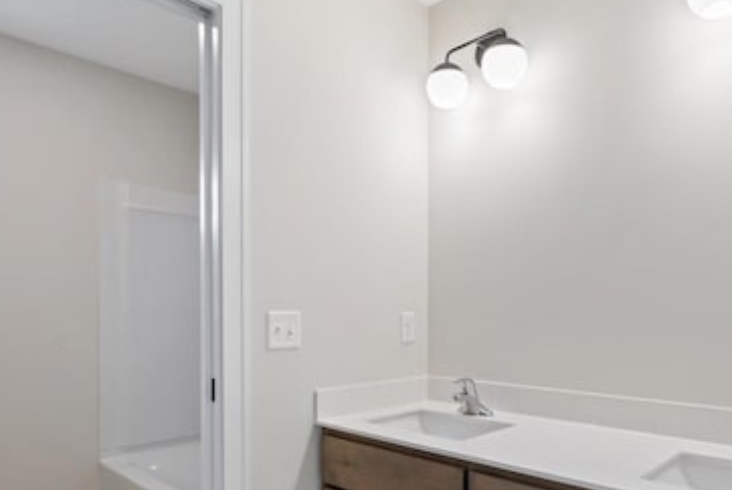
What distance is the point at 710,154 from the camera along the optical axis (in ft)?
4.96

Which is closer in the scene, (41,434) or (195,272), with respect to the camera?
(41,434)

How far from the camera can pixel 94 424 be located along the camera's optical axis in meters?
2.97

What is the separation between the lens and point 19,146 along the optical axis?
9.57 feet

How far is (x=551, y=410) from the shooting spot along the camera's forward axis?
1788mm

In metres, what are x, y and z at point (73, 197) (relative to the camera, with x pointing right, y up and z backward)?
(-1.47, 0.22, -3.05)

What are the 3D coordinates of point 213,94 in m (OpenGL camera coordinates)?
(-0.44, 0.44, -1.77)

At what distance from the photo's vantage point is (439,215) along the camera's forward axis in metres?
2.28

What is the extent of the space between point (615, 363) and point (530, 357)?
32 cm

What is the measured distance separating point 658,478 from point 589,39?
140 cm

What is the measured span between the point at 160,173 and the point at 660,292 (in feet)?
9.16

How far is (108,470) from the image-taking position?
111 inches

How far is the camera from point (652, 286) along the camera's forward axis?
1.59 meters

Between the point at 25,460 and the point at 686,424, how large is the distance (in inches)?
115

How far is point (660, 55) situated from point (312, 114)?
113 cm

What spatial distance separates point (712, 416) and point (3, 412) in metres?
3.00

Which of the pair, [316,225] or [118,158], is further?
[118,158]

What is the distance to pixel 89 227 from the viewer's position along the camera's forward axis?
10.1ft

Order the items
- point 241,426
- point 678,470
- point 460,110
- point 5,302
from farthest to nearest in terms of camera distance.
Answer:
point 5,302
point 460,110
point 241,426
point 678,470

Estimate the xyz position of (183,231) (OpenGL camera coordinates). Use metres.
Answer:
(-1.07, 0.05, -3.47)

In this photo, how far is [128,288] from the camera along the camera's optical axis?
320 centimetres

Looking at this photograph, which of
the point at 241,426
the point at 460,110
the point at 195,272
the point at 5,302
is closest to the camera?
the point at 241,426
